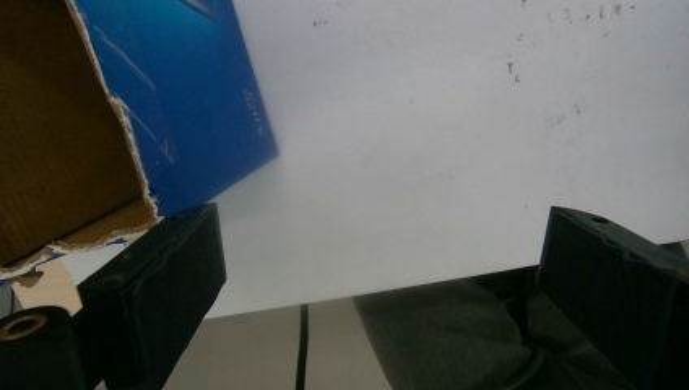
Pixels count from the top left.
- point (135, 78) compared to point (342, 151), nearer: point (135, 78)
- viewer distance to point (104, 56): 11.4 cm
- lens-to-point (121, 25) distance: 12.5 cm
